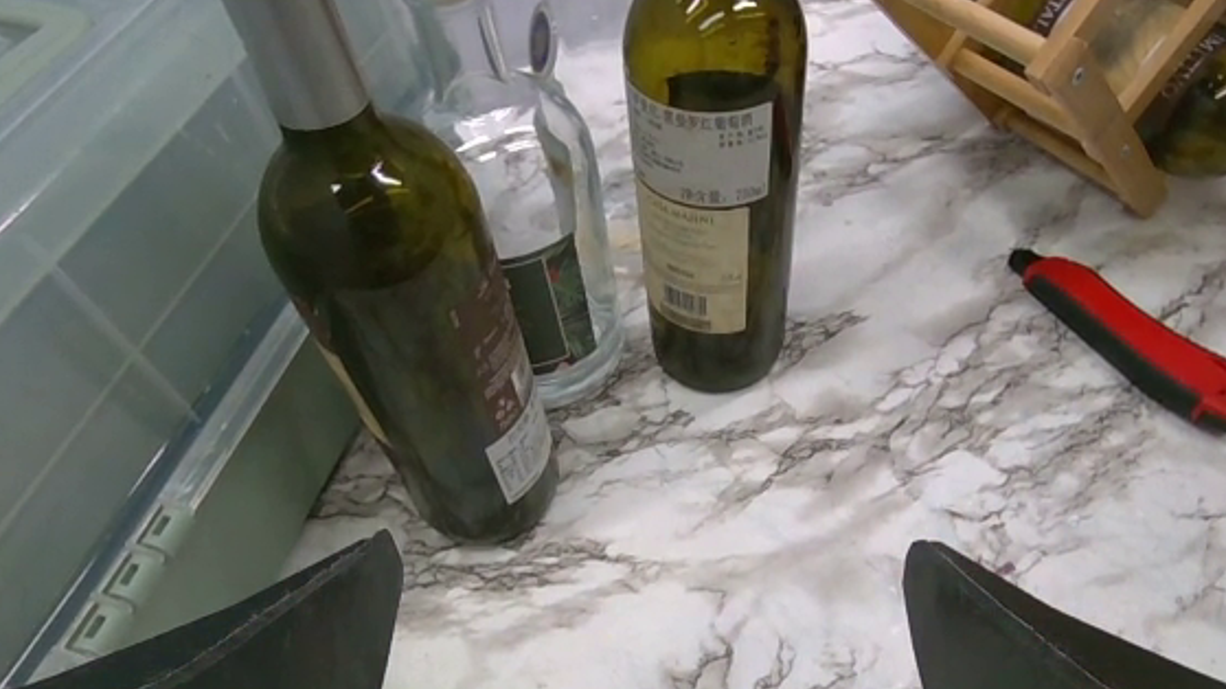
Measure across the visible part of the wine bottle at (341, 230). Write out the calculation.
Real size ≈ 7.0 cm
Opposite edges: (274, 269), (458, 163)
Apparent size = √((458 - 274)² + (269 - 163)²) = 212 px
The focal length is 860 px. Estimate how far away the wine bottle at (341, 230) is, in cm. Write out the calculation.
Distance = focal length × real size / apparent size = 860 × 7.0 / 212 = 28.4 cm
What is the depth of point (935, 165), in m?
0.577
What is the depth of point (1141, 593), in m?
0.397
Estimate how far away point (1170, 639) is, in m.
0.384
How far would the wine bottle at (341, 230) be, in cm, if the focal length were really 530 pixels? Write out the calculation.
Distance = focal length × real size / apparent size = 530 × 7.0 / 212 = 17.5 cm
